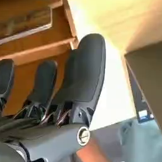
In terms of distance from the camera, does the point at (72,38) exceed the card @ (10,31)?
yes
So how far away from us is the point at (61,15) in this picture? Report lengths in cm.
roughly 21.5 cm
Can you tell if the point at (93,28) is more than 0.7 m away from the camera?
no
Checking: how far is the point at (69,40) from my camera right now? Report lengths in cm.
roughly 20.1 cm
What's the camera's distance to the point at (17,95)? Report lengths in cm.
roughly 23.9 cm
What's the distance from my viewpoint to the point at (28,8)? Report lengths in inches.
roughly 7.4 in
